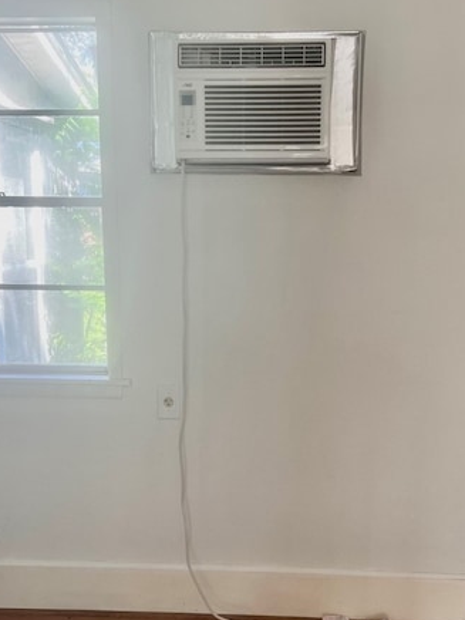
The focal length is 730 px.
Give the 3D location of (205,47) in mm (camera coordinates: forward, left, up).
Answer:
(2496, 84, 836)

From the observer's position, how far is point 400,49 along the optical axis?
247 centimetres

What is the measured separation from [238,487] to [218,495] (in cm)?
8

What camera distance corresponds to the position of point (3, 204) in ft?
8.95

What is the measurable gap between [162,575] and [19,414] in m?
0.81

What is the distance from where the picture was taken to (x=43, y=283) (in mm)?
2733

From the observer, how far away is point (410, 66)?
8.10 ft

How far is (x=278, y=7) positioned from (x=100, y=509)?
1851 mm

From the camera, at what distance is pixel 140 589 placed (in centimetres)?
269

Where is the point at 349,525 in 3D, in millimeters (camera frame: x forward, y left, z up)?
(2605, -431, -797)

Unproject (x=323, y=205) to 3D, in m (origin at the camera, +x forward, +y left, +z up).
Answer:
(2.52, -0.31, 0.34)

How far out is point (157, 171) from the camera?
256cm

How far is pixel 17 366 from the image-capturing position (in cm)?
277

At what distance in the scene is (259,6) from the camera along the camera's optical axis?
98.6 inches

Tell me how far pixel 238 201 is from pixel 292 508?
3.66 ft

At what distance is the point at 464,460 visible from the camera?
2.55 metres

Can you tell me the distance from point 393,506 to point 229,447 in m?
0.64

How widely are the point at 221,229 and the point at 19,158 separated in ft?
2.59
